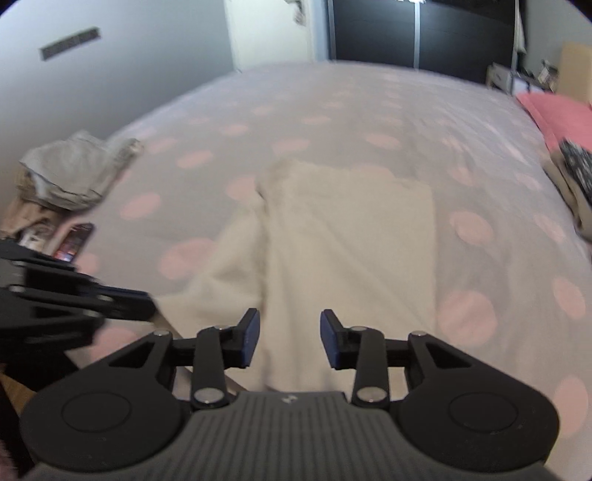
So how far away from us is pixel (285, 191) in this picture (millimetres)? Roughly is fine. Reply in plain English.

It's roughly 378 mm from the lens.

Can you estimate how far pixel (400, 317) is from pixel (180, 93) (millimetres)? Roughly is fine. Reply in plain English.

Looks like 2314 mm.

From this vantage point, how far off is pixel (112, 101) (millimetres)? Roughly is fine. Reply in plain English.

Pixel (112, 101) sits about 1301 mm away.

If you measured from the camera, how much farther would pixel (286, 60) be than pixel (400, 317) (millimetres)? Roughly is fine. Reply in plain English.

It's 1989 mm farther away.

I want to know how far pixel (313, 298) is from the camera. [millimetres] Roughly is fine. Reply in plain English.

The depth is 265 mm.

Identify whichever of pixel (180, 93) and pixel (439, 248) lies farther from the camera. Reply in plain English.

I'd go with pixel (180, 93).

Not the pixel distance, the real one: how far is pixel (439, 248) from pixel (286, 60) (millimetres)? Roughly is fine. Reply in plain English.

About 2667 mm, straight-line.

